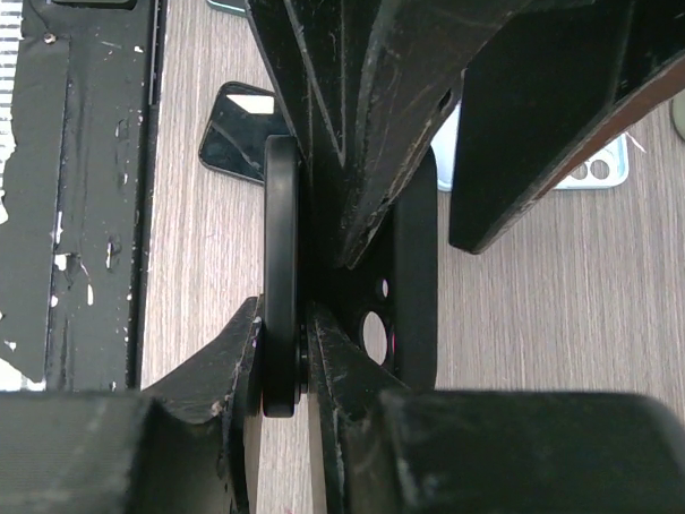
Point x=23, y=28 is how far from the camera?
36.0 cm

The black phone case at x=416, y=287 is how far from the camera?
12.0 cm

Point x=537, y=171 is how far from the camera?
12.7 cm

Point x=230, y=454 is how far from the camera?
6.6 cm

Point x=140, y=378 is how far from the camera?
35.2 cm

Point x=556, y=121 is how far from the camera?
11.8 cm

